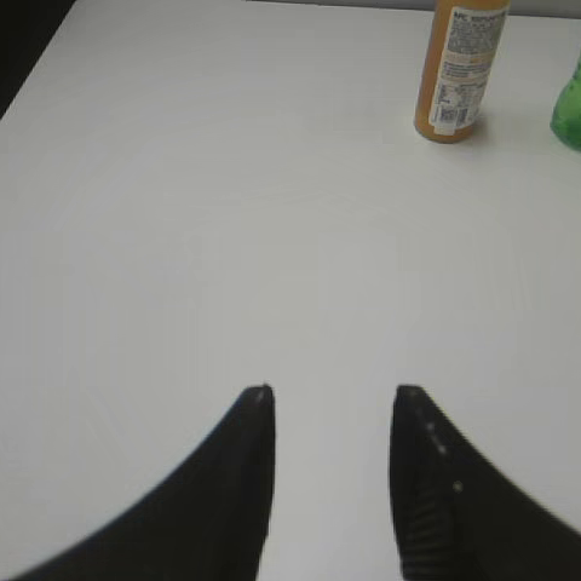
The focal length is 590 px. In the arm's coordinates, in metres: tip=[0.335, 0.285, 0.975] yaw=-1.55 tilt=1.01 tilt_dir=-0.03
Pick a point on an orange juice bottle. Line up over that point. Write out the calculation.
Orange juice bottle: pixel (458, 70)
Going straight down, the gripper lands: below the image
Error right in the image ≈ 0.106 m
Error up in the image ≈ 0.340 m
Image right, in the arm's axes = (cos(yaw), sin(yaw)) = (cos(-1.55), sin(-1.55)) = (0.021, -1.000)
Image up, in the arm's axes = (-sin(yaw), cos(yaw)) = (1.000, 0.021)
Move = error right · image right + error up · image up = 0.106 · (0.021, -1.000) + 0.340 · (1.000, 0.021) = (0.342, -0.099) m
Target = tip + move = (0.335, 0.285) + (0.342, -0.099) = (0.677, 0.186) m
Length of the move = √(0.342² + (-0.099)²) = 0.356 m
Lined up before moving (within 0.02 m)? 0.356 ≥ 0.02, so no
